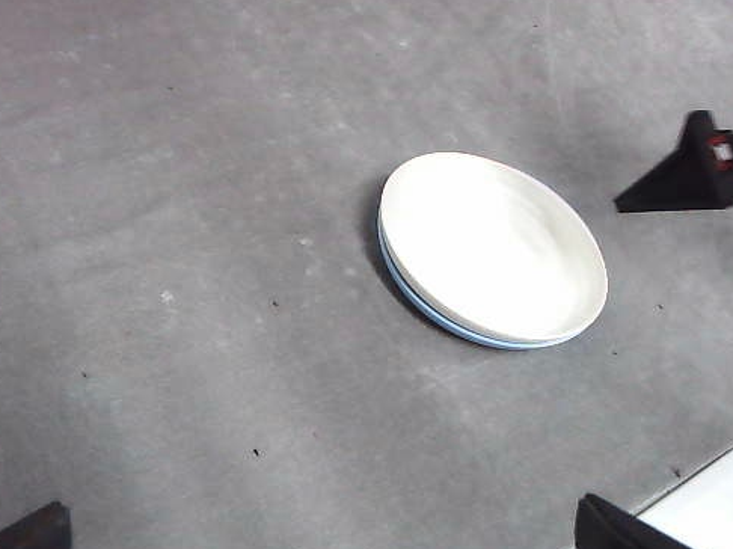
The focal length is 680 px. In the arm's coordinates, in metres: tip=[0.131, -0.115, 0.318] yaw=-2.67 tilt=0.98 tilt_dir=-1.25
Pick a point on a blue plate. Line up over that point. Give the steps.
Blue plate: pixel (466, 335)
Where the gripper would land: below the image
Error right in the image ≈ 0.168 m
Error up in the image ≈ 0.260 m
Image right, in the arm's axes = (cos(yaw), sin(yaw)) = (cos(-2.67), sin(-2.67)) = (-0.891, -0.454)
Image up, in the arm's axes = (-sin(yaw), cos(yaw)) = (0.454, -0.891)
Move = error right * image right + error up * image up = 0.168 * (-0.891, -0.454) + 0.260 * (0.454, -0.891) = (-0.032, -0.308) m
Goal = tip + move = (0.131, -0.115) + (-0.032, -0.308) = (0.099, -0.423) m
Distance to move = sqrt((-0.032)^2 + (-0.308)^2) = 0.310 m
Lined up before moving (within 0.02 m)? 0.310 >= 0.02, so no
